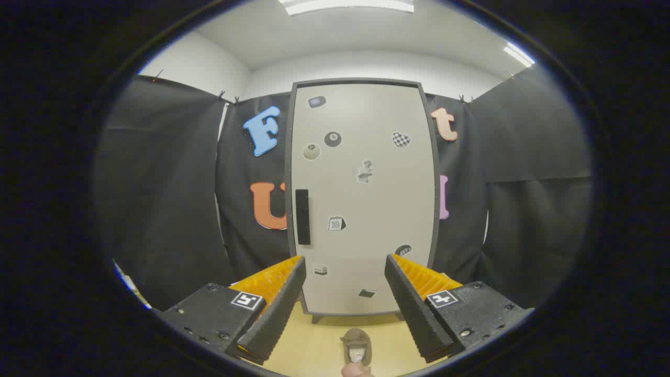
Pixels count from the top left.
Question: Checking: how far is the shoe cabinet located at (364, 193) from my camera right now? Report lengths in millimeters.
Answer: approximately 372mm

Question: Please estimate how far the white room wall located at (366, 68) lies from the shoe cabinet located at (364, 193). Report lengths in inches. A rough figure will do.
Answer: approximately 61in

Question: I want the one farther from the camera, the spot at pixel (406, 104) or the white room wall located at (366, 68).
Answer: the white room wall located at (366, 68)

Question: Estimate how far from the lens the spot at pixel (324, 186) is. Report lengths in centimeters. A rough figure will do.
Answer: approximately 38cm

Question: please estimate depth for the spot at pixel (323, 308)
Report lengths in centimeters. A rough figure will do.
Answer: approximately 43cm

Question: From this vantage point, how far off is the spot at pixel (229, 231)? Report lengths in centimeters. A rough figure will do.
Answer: approximately 91cm

